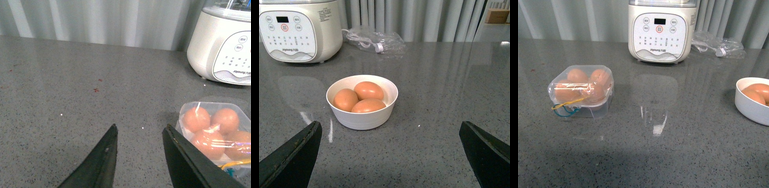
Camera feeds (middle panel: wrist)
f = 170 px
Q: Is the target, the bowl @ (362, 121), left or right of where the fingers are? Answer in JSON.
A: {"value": "left"}
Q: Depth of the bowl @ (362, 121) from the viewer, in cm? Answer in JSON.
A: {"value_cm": 24.7}
